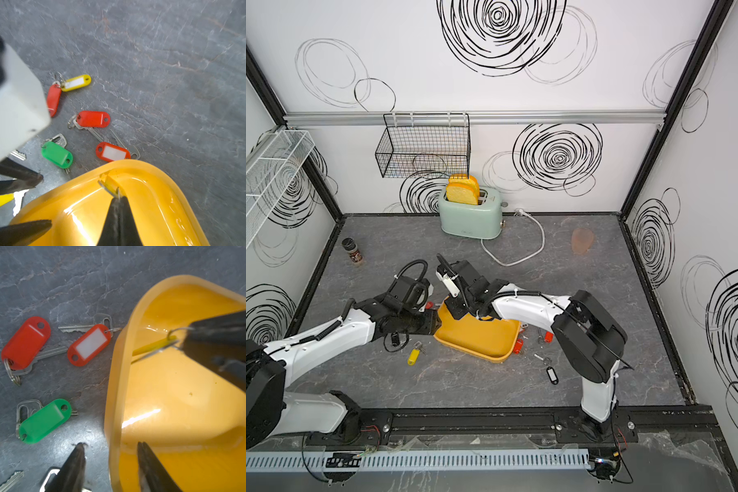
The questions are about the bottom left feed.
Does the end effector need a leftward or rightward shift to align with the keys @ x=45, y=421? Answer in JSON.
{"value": "left"}
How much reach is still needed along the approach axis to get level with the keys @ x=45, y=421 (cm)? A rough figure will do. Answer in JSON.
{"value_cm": 3}
